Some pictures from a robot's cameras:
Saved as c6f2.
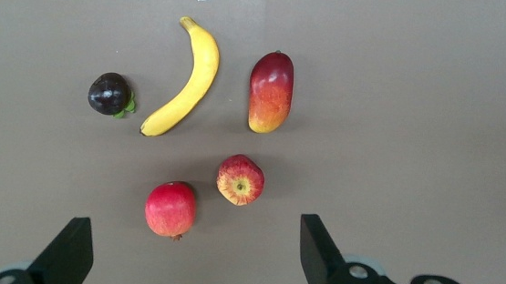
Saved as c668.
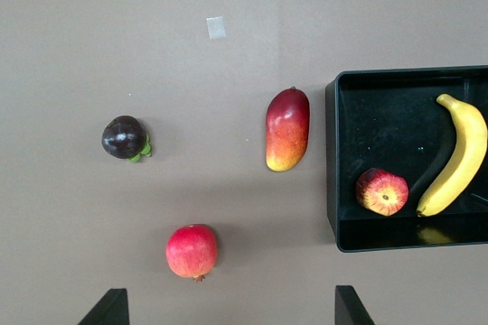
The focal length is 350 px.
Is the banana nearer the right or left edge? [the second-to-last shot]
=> left
